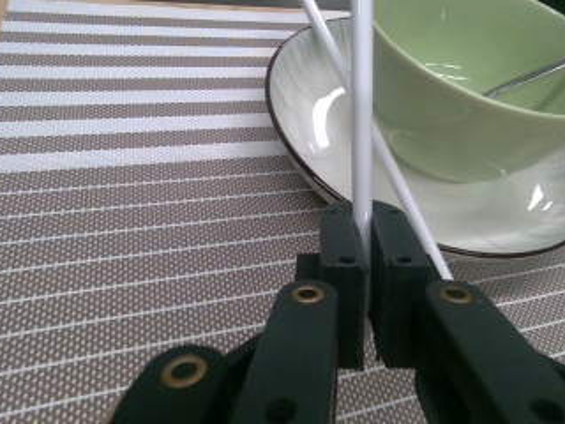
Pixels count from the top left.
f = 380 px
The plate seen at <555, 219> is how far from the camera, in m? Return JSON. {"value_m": 0.17}
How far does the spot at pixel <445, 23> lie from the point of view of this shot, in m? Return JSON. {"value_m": 0.21}
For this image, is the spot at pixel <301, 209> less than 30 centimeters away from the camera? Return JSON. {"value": true}
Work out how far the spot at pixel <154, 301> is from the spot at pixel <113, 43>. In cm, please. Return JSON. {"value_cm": 17}
